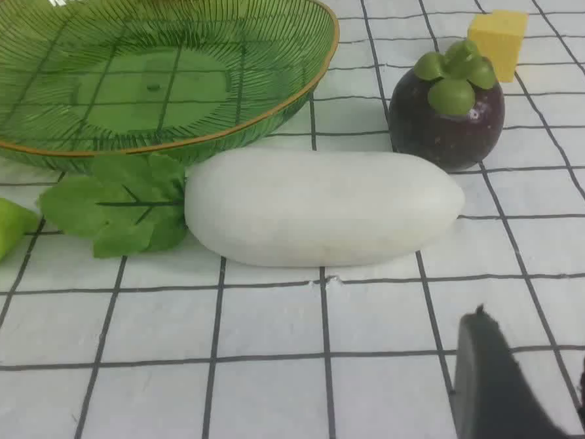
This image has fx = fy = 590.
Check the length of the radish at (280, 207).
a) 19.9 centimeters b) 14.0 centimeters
a) 19.9 centimeters
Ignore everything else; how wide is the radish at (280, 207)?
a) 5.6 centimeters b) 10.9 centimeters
a) 5.6 centimeters
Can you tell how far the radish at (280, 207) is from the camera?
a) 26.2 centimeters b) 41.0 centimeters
a) 26.2 centimeters
